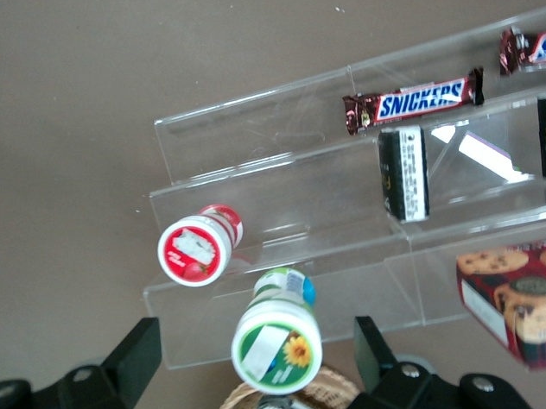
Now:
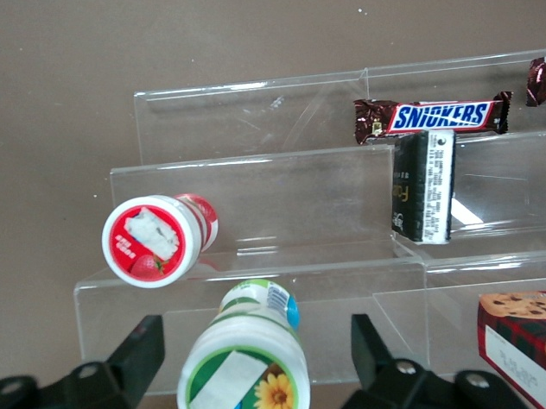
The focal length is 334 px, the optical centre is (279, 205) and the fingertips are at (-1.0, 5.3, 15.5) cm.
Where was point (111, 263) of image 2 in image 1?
[168, 272]
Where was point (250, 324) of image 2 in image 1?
[274, 306]
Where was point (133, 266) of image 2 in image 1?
[184, 272]
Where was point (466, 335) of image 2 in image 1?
[451, 287]
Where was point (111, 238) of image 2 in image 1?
[165, 254]
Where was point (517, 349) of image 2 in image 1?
[481, 297]
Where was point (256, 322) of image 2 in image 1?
[278, 303]
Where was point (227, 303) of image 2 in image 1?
[258, 289]
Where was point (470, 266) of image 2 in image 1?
[448, 234]
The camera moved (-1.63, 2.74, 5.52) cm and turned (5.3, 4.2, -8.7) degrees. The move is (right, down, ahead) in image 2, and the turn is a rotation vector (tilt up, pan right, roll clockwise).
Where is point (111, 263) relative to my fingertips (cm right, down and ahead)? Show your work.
Same point in image 1: (168, 272)
Lens distortion: small
Without the rotation = (168, 272) rotated by (-5.3, -4.2, 8.7) degrees = (126, 287)
Disparity in y = 287 - 263 = 24 px
Pixels from centre = 287 - 205 = 82 px
Depth = (focal length * move down - pixels from centre * move ahead) / disparity = (334 * 2.74 - 82 * 5.52) / 24 = (915.16 - 452.64) / 24 = 462.52 / 24 = 19.3 cm
Right of the camera = (x - centre x) * depth / focal length = (111 - 279) * 19.3 / 334 = -9.7 cm
Down from the camera = (y - centre y) * depth / focal length = (263 - 205) * 19.3 / 334 = 3.4 cm
From the fingertips = (right, down, depth) - fingertips = (-9.7, 3.4, 19.3) - (-1.0, 5.3, 15.5) = (-8.7, -1.9, 3.8) cm
Between the fingers? no
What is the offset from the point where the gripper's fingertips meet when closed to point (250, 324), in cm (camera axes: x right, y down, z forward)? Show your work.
Same point in image 1: (274, 306)
Lens distortion: small
Without the rotation = (274, 306) rotated by (-5.3, -4.2, 8.7) degrees = (231, 337)
Disparity in x = 231 - 250 = -19 px
Pixels from centre = 231 - 279 = -48 px
Depth = (focal length * move right - pixels from centre * move ahead) / disparity = (334 * (-1.63) - (-48) * 5.52) / (-19) = (-544.42 - (-264.96)) / (-19) = -279.46 / (-19) = 14.7 cm
Right of the camera = (x - centre x) * depth / focal length = (250 - 279) * 14.7 / 334 = -1.3 cm
Down from the camera = (y - centre y) * depth / focal length = (324 - 205) * 14.7 / 334 = 5.2 cm
From the fingertips = (right, down, depth) - fingertips = (-1.3, 5.2, 14.7) - (-1.0, 5.3, 15.5) = (-0.3, -0.1, -0.8) cm
Between the fingers? yes
